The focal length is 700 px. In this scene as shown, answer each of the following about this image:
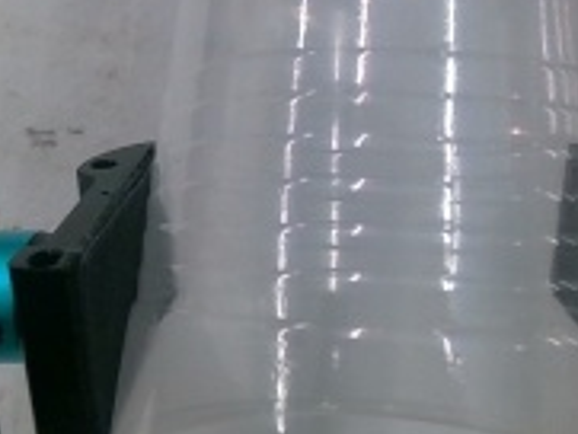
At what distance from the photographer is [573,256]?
0.254 ft

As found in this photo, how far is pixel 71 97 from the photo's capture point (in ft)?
0.660

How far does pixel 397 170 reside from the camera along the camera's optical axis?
0.075 meters

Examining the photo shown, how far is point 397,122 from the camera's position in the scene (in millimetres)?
75

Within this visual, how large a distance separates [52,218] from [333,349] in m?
0.141

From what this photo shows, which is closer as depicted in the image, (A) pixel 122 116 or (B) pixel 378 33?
(B) pixel 378 33

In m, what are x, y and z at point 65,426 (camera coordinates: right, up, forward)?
(-0.026, -0.024, 0.082)

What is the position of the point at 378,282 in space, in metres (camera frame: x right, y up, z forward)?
(0.009, -0.007, 0.073)

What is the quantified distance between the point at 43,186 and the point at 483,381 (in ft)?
0.507

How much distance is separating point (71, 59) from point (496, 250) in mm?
162

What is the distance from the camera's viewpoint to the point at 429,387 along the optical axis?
0.238 feet

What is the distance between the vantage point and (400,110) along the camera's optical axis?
7.5 centimetres

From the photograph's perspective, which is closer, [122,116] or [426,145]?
[426,145]

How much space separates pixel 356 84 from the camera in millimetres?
76

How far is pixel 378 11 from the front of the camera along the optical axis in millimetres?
77

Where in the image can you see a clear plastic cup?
[394,199]

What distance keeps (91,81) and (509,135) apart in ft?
0.502
